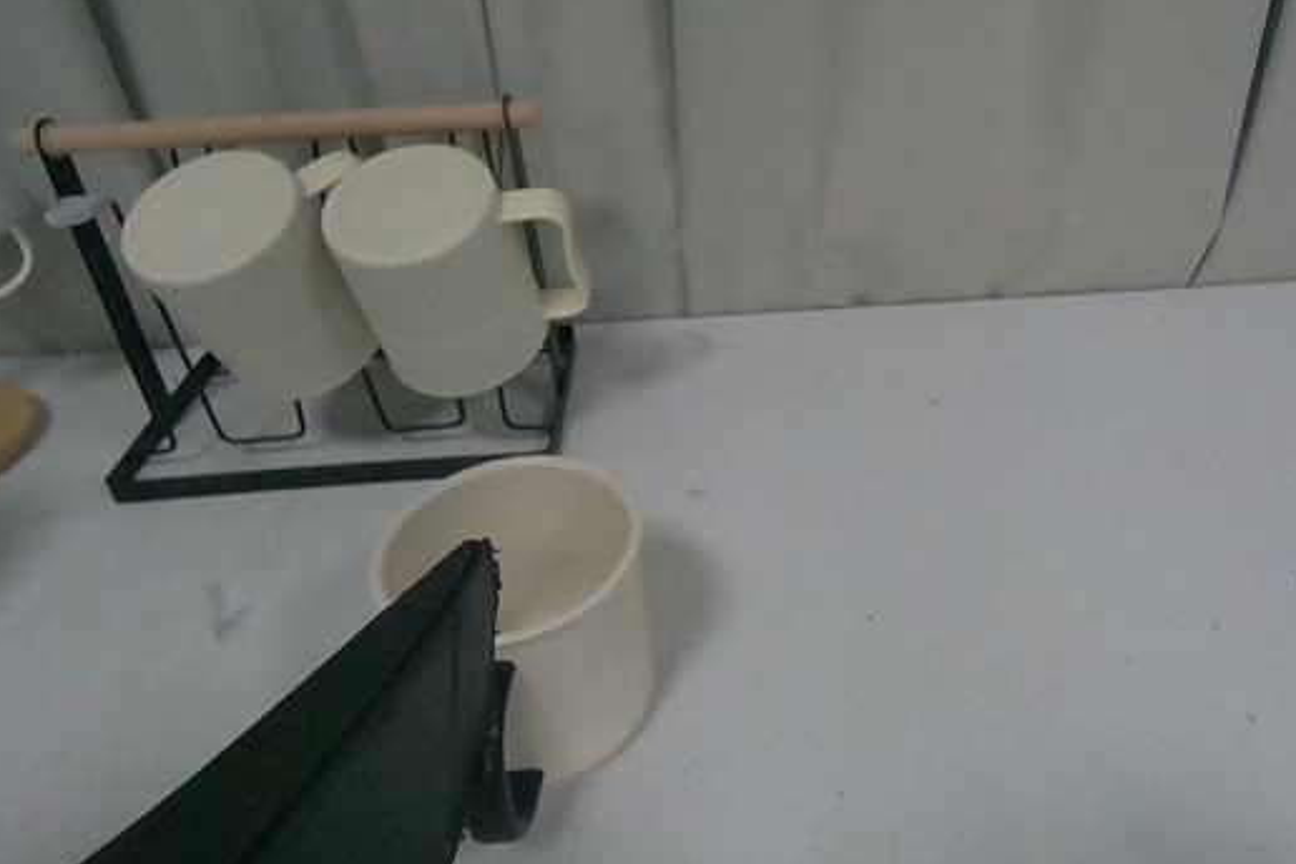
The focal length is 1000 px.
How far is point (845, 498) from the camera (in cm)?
50.7
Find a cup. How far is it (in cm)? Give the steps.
Position in the image: (563, 523)
Endpoints: (449, 480), (642, 718)
Size in the image = √((642 − 449)² + (718 − 480)²) = 306 px
True size ≈ 11.8 cm
Distance = focal length × true size / size in the image = 1000 × 11.8 / 306 = 38.6 cm
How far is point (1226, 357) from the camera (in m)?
0.615
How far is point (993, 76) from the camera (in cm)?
56.7
